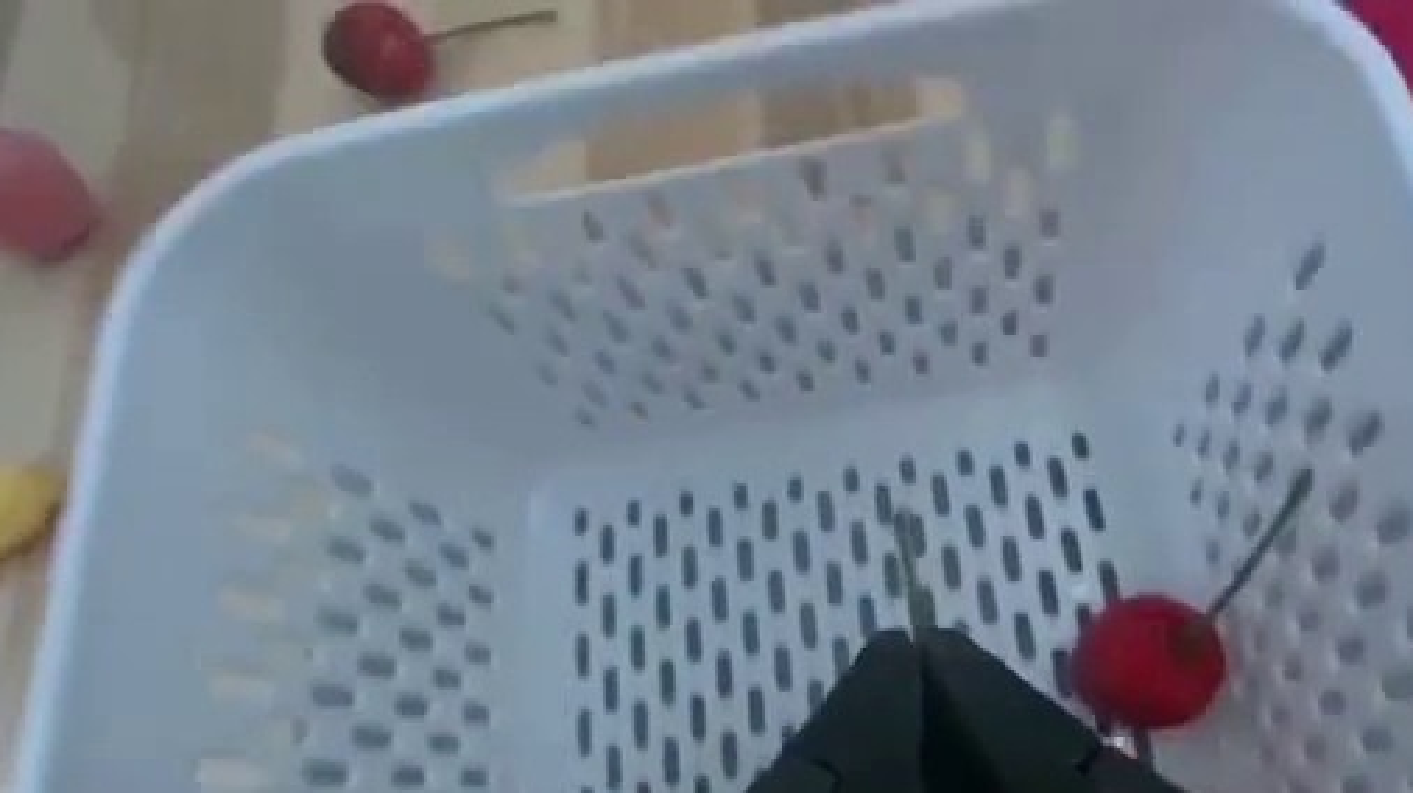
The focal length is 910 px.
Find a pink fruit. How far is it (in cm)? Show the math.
Position in the image: (9, 194)
Edges: (13, 132), (13, 252)
Apparent size = 252 − 132 = 120 px
Actual size ≈ 2.9 cm
Depth = focal length × actual size / apparent size = 910 × 2.9 / 120 = 22.0 cm
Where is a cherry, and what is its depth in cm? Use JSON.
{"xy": [1151, 665], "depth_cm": 14.2}
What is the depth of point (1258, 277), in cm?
12.0
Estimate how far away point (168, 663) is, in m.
0.10
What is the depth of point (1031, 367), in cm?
17.0
